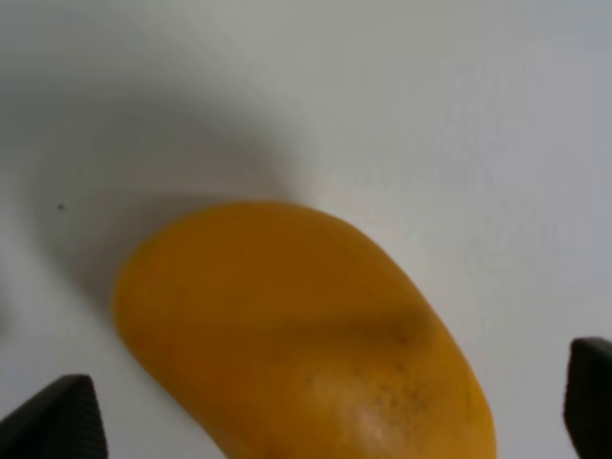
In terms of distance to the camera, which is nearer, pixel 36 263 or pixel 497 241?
pixel 36 263

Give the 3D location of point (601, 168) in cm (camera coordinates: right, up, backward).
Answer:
(10.3, 2.0, -20.4)

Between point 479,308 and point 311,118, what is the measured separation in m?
0.089

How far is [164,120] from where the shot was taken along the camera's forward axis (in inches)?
5.62

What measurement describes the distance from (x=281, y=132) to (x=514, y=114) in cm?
7.9

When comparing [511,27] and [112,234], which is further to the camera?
[511,27]

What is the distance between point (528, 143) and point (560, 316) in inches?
2.63

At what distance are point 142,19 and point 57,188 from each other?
4.4 cm

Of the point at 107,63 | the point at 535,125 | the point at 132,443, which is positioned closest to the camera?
the point at 107,63

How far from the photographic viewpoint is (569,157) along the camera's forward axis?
0.197m

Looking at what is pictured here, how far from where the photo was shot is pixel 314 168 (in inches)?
6.29

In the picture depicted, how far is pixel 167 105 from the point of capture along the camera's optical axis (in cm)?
14.2

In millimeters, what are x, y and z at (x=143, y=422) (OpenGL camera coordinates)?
(-44, -53, -159)

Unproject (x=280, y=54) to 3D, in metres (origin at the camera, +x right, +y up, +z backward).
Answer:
(-0.006, 0.044, -0.150)

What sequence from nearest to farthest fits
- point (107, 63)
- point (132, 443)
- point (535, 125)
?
point (107, 63) < point (132, 443) < point (535, 125)

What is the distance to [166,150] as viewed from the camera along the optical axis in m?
0.144

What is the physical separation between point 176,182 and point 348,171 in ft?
0.158

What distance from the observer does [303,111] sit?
6.13 inches

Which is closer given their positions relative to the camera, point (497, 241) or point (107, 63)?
point (107, 63)

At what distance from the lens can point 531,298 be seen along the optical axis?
0.669 feet

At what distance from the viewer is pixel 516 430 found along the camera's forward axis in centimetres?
21.9

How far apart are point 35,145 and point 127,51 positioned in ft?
0.098

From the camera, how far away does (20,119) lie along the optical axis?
13.0 cm
